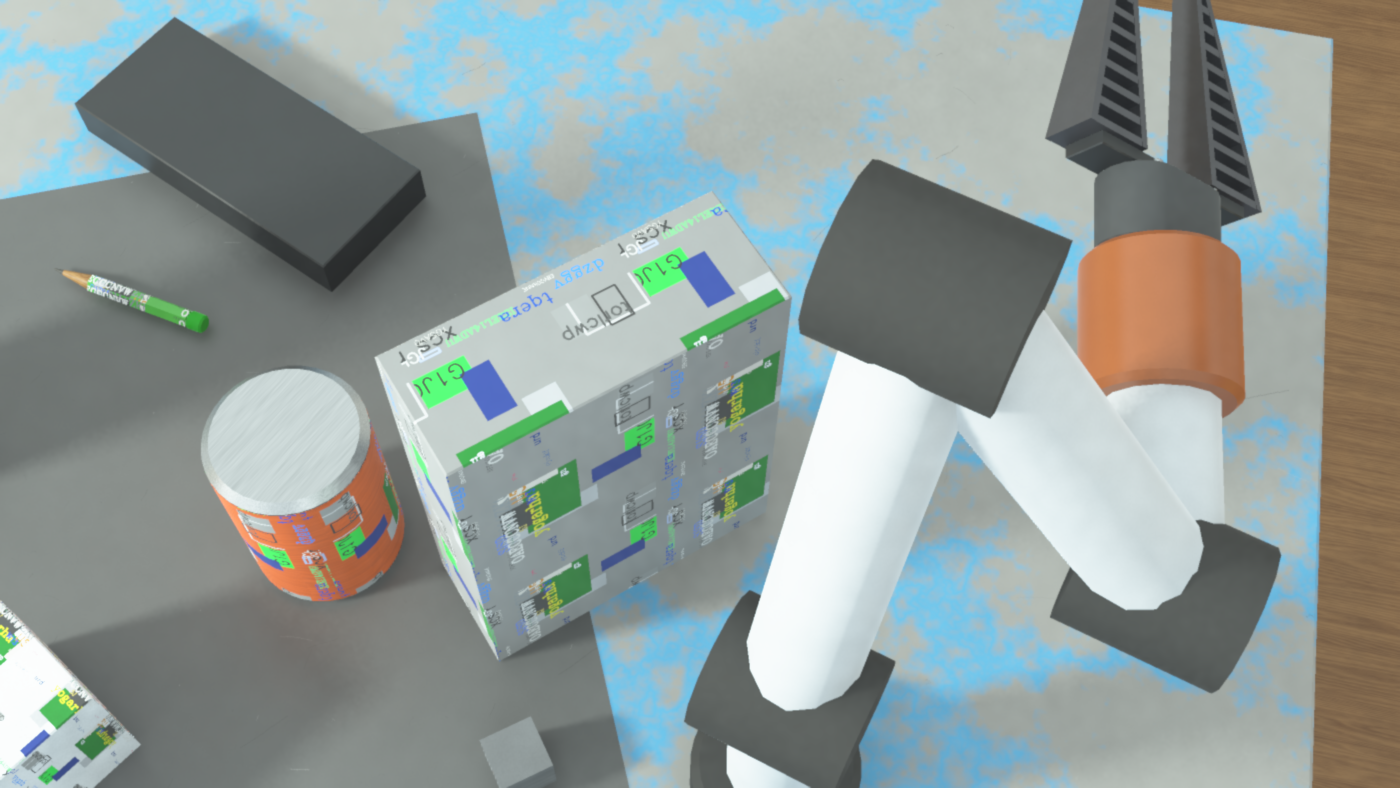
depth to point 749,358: 65.3 centimeters.
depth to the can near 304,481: 69.2 centimeters.
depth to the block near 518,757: 72.2 centimeters.
